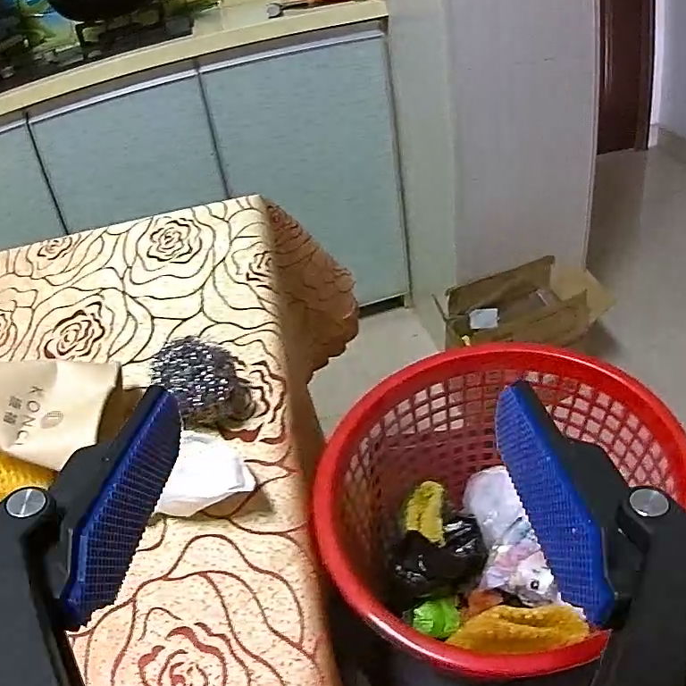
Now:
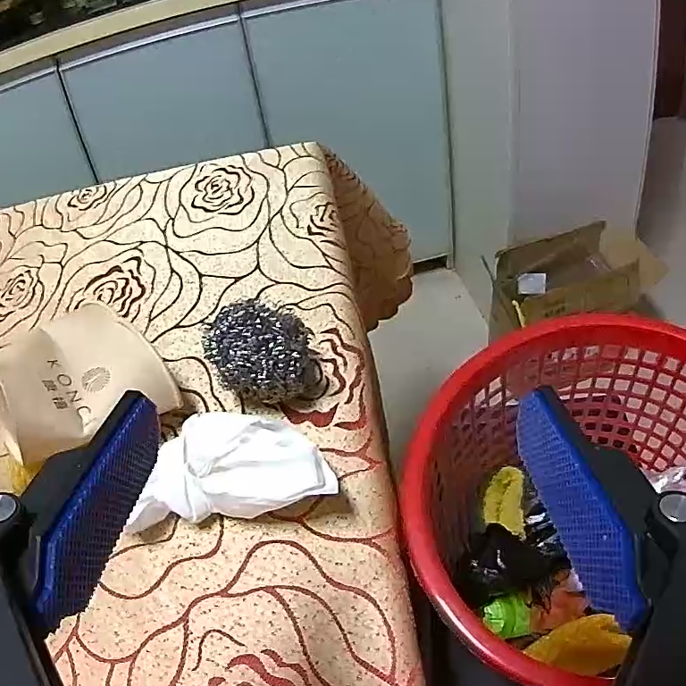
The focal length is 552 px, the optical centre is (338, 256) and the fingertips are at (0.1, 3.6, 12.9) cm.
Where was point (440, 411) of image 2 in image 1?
[349, 429]
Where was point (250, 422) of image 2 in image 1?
[185, 435]
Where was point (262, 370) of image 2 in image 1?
[196, 394]
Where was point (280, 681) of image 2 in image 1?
[209, 648]
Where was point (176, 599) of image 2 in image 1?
[126, 584]
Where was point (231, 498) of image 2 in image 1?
[169, 497]
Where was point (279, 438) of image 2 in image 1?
[208, 449]
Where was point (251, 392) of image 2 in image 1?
[189, 413]
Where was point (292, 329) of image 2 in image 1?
[221, 360]
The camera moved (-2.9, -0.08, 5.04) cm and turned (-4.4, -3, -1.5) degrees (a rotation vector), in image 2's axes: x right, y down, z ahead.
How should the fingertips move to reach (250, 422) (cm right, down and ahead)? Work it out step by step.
Same point in image 1: (185, 435)
Lens distortion: too large to triangulate
Estimated depth ≈ 22.3 cm
Right of the camera ≈ -3.7 cm
Down from the camera ≈ 7.0 cm
Offset = (right, down, depth) − fingertips = (-3.7, 7.0, 22.3) − (0.1, 3.6, 12.9) = (-3.8, 3.4, 9.4) cm
Between the fingers? no
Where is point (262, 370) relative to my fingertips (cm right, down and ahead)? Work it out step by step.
Same point in image 1: (196, 394)
Lens distortion: too large to triangulate
Estimated depth ≈ 24.7 cm
Right of the camera = (x − centre x) × depth ÷ focal length = (262 − 338) × 24.7 ÷ 552 = -3.4 cm
Down from the camera = (y − centre y) × depth ÷ focal length = (370 − 256) × 24.7 ÷ 552 = 5.1 cm
Offset = (right, down, depth) − fingertips = (-3.4, 5.1, 24.7) − (0.1, 3.6, 12.9) = (-3.5, 1.5, 11.8) cm
Between the fingers? no
